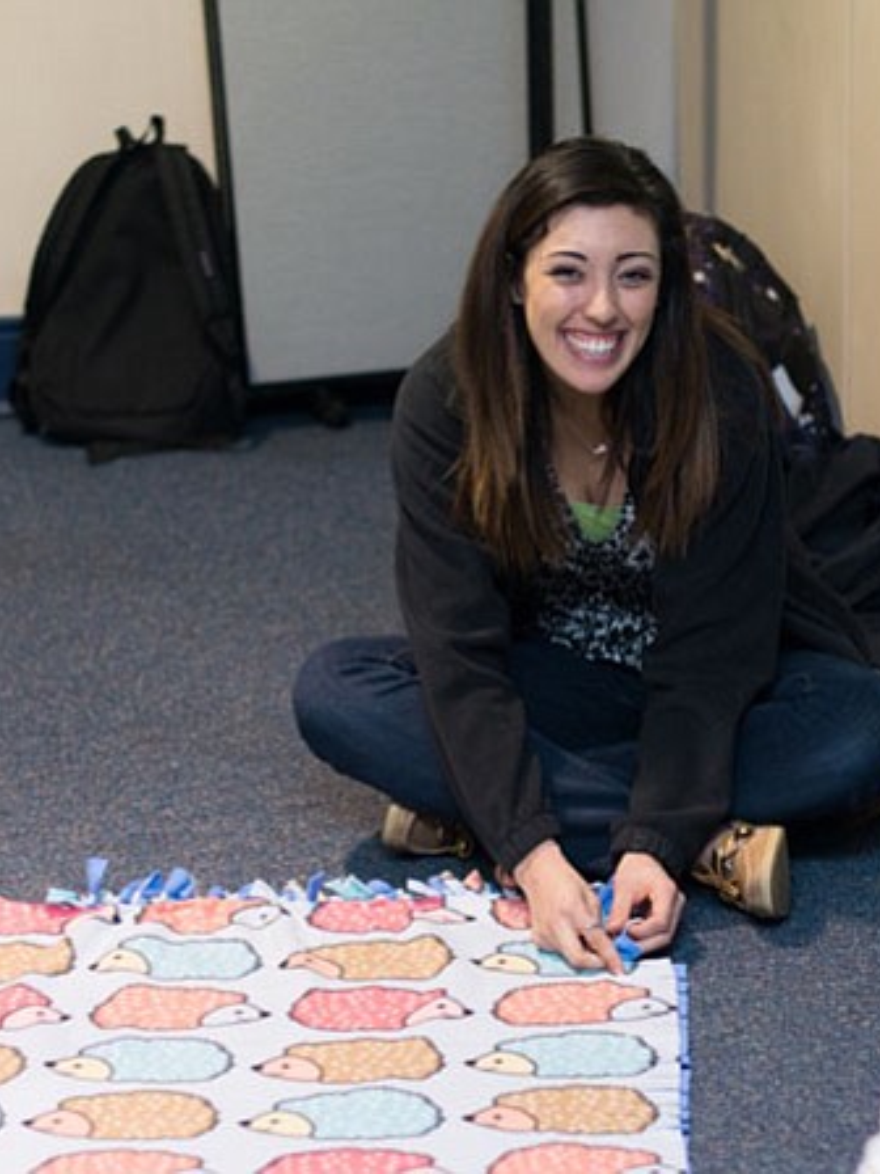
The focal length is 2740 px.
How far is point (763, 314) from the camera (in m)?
3.557
